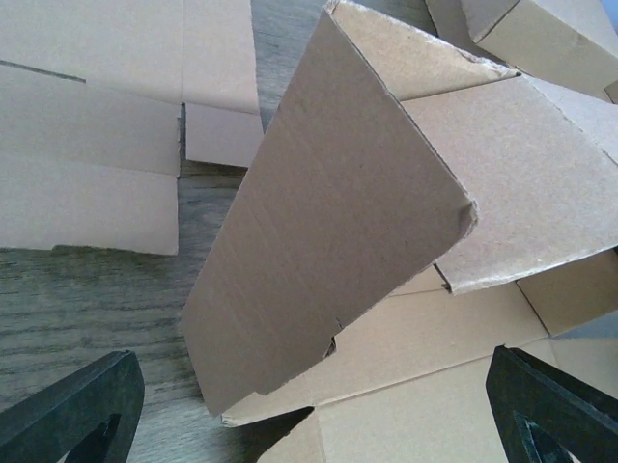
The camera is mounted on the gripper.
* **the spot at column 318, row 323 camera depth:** 0.107 m
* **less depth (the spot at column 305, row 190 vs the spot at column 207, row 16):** The spot at column 305, row 190
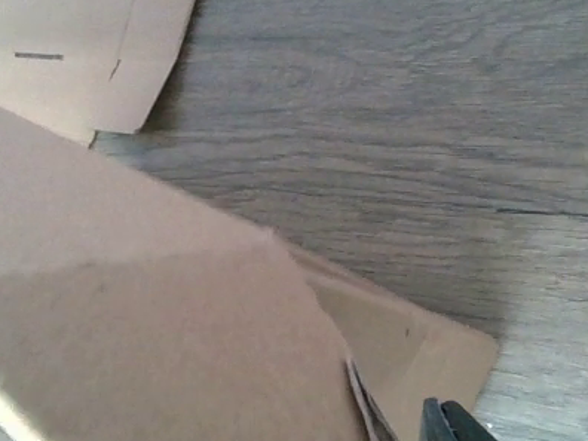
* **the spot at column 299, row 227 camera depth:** 0.330 m
